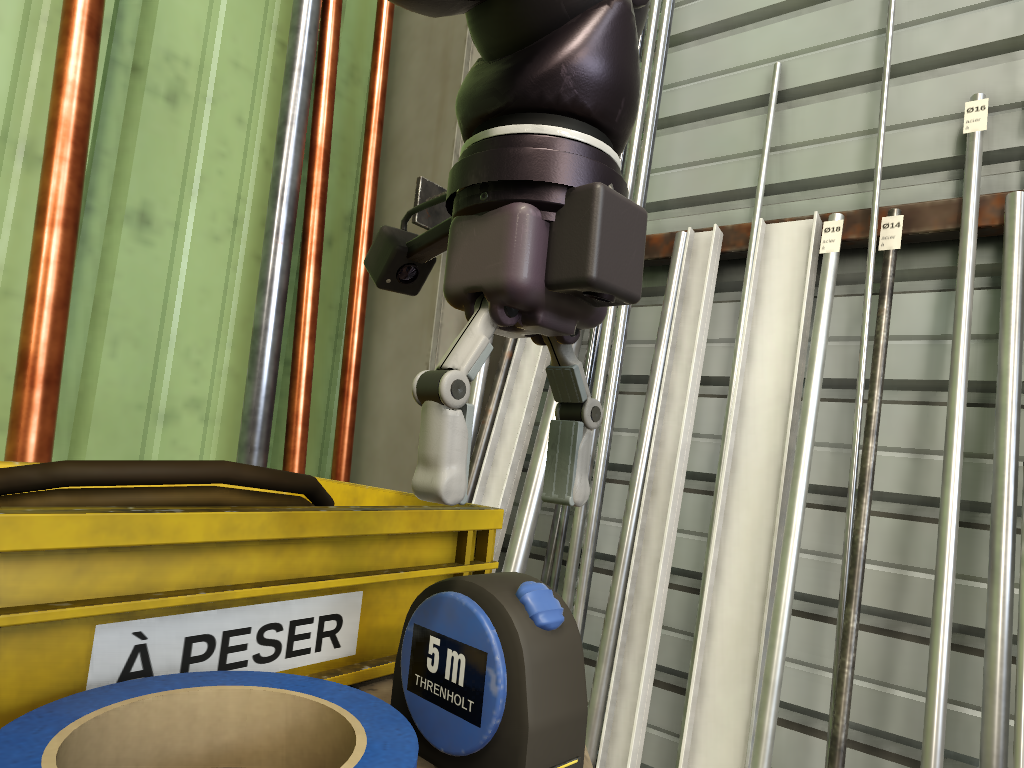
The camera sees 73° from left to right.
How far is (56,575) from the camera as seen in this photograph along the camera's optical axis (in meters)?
0.220

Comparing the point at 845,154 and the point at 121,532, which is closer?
the point at 121,532

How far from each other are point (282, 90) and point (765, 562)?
878mm

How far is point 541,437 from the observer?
936mm

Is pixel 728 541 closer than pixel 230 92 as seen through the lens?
Yes

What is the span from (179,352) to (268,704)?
0.801m

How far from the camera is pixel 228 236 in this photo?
977mm

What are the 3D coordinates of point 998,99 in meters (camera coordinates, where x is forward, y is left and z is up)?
(0.792, -0.561, 0.328)

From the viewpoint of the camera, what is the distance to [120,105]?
2.881 feet

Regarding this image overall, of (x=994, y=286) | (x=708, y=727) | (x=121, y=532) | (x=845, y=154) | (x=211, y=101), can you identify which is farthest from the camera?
(x=211, y=101)

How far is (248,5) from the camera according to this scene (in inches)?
39.10

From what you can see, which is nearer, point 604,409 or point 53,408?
point 53,408

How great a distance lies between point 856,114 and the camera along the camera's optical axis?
0.885 meters

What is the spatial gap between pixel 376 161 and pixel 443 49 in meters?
0.224

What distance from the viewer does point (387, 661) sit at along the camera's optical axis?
12.80 inches

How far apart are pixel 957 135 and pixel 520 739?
0.892 meters

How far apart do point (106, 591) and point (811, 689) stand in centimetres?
82.8

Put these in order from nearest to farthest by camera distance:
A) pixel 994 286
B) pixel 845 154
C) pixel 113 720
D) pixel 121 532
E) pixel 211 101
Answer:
pixel 113 720 < pixel 121 532 < pixel 994 286 < pixel 845 154 < pixel 211 101

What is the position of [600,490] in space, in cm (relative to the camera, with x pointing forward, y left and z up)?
(82.5, -10.6, -12.8)

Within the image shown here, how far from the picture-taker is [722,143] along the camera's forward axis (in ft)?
3.253

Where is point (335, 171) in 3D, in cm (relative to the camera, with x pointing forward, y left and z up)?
(112.1, 28.8, 34.7)

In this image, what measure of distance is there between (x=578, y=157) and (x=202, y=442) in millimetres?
864

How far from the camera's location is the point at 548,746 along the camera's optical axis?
0.220m
